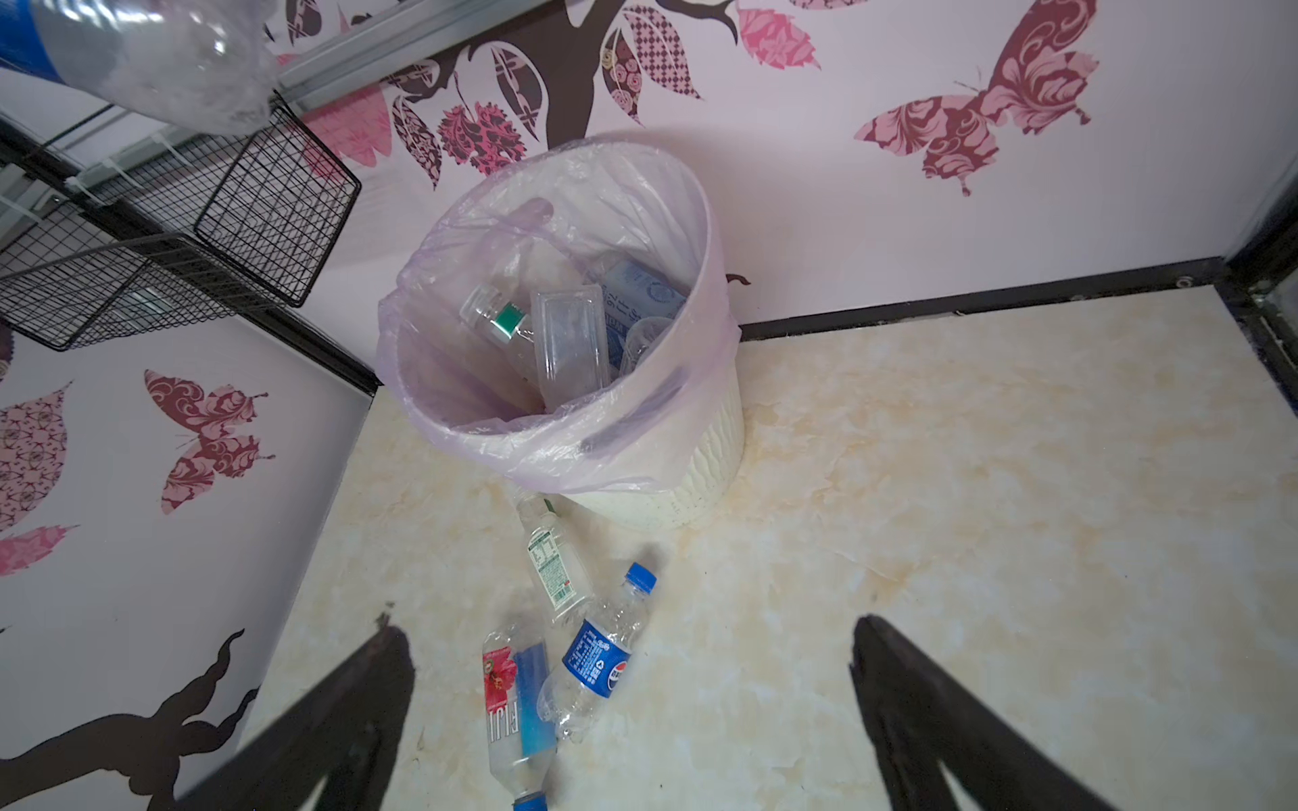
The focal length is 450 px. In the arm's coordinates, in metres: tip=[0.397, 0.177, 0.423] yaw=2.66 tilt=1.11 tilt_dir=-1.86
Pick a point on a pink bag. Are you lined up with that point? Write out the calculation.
Pink bag: pixel (631, 436)
Going straight down, the gripper lands at: (787, 701)
Offset right in the image ≈ -0.049 m
Offset up in the image ≈ 0.127 m
Image right, in the arm's axes = (cos(yaw), sin(yaw)) = (cos(2.66), sin(2.66)) = (-0.886, 0.463)
Image up, in the arm's axes = (-sin(yaw), cos(yaw)) = (-0.463, -0.886)
Move = offset right * image right + offset up * image up = -0.049 * (-0.886, 0.463) + 0.127 * (-0.463, -0.886) = (-0.015, -0.135) m
New position = tip + move = (0.397, 0.177) + (-0.015, -0.135) = (0.382, 0.042) m
Length of the move = sqrt((-0.015)^2 + (-0.135)^2) = 0.136 m
Lined up (within 0.02 m)? 0.136 >= 0.02, so no
